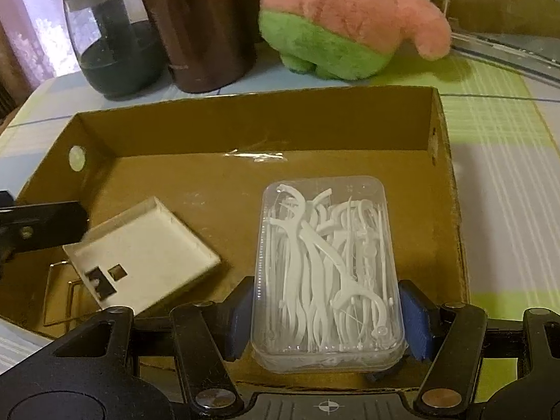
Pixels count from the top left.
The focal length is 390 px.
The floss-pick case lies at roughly 13.4 cm from the camera.
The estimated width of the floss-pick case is 5.0 cm.
